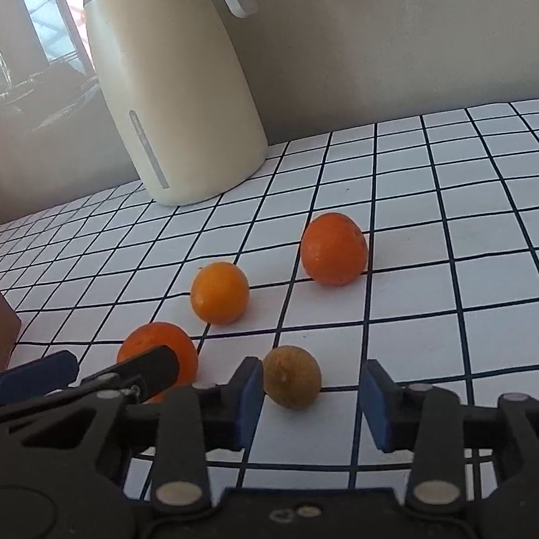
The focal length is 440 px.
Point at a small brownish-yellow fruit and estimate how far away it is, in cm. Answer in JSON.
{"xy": [292, 373], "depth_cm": 17.3}
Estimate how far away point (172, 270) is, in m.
0.310
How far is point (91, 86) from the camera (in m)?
0.470
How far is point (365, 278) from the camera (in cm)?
24.1
